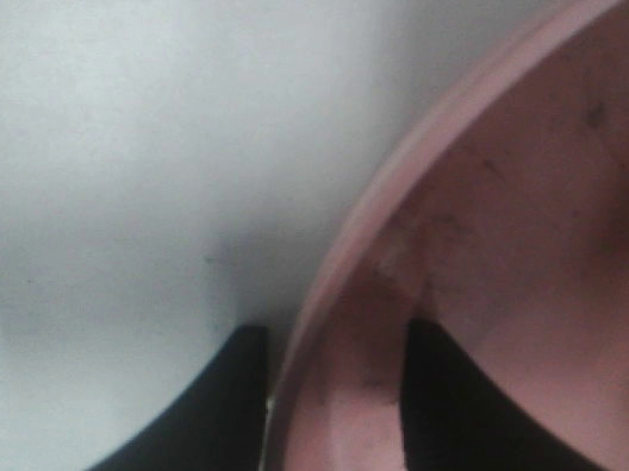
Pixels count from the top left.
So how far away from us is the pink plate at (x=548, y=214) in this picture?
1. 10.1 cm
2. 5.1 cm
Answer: 1
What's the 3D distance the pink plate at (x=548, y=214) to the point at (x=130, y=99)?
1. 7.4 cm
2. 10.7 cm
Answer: 1
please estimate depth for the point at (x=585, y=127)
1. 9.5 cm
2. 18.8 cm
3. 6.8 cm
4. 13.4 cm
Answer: 1
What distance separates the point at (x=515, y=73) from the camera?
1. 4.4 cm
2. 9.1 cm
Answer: 2
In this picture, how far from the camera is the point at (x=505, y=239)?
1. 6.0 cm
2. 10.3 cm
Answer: 2
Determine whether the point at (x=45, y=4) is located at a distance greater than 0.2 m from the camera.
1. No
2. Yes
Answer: 1
